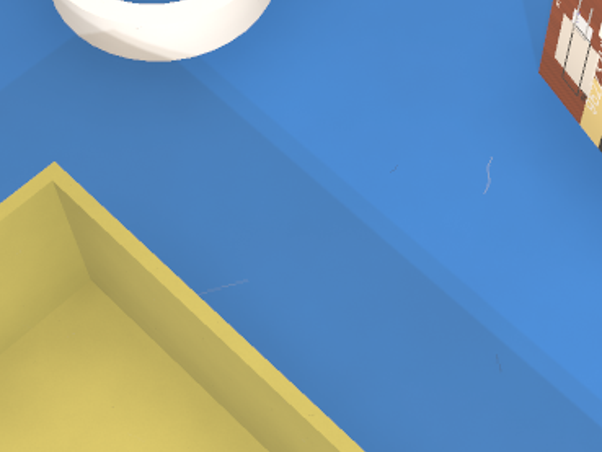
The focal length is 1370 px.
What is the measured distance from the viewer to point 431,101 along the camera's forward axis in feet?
1.787

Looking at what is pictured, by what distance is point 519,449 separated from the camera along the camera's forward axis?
47.5cm

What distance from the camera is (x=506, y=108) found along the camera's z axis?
1.779 ft

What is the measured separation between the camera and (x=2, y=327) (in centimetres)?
48.5

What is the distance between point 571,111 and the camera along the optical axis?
21.16 inches

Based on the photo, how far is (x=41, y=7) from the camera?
573mm
